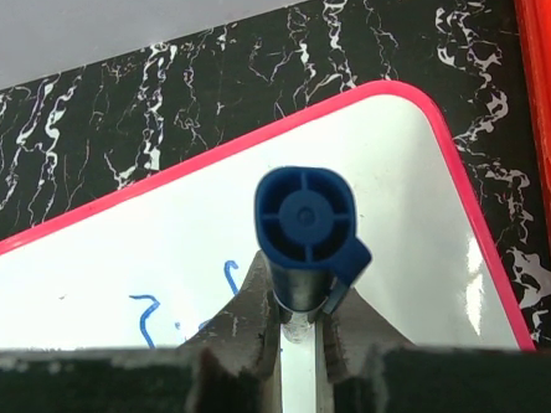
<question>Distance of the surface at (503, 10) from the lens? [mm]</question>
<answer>Roughly 434 mm.</answer>
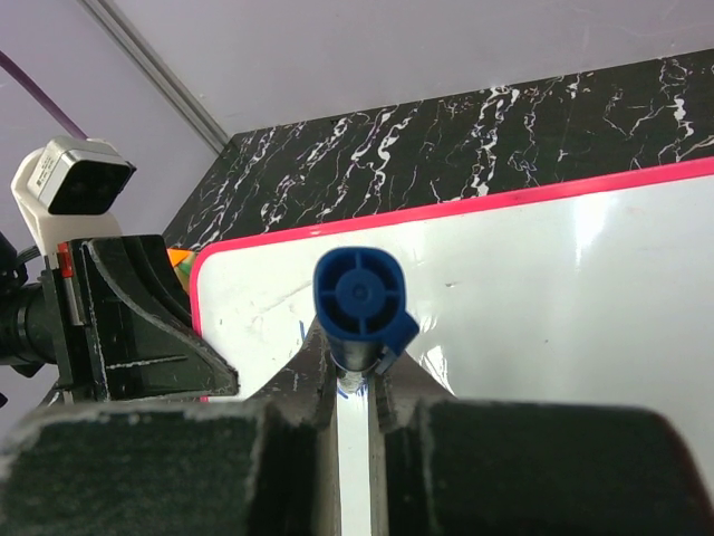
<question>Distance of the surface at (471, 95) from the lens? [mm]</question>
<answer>Roughly 549 mm.</answer>
